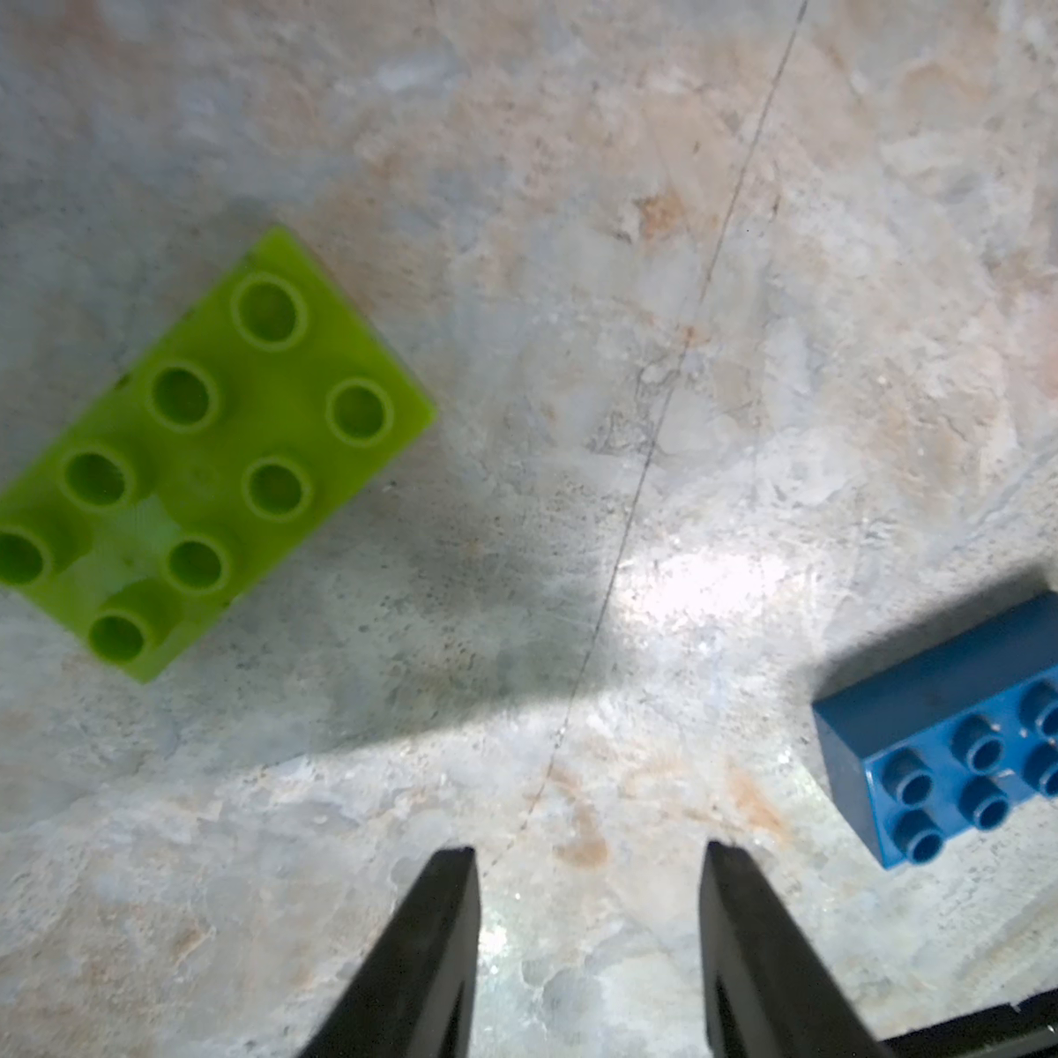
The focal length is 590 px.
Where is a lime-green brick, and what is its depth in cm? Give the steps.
Location: (270, 406)
Opposite edges: (49, 613), (361, 317)
Span in the image = sqrt((361 - 49)^2 + (613 - 317)^2) = 430 px
Actual span ≈ 6.2 cm
Depth = focal length * actual span / span in the image = 590 * 6.2 / 430 = 8.5 cm
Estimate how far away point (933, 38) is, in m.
0.096
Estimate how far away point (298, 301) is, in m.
0.078
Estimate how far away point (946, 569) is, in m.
0.131
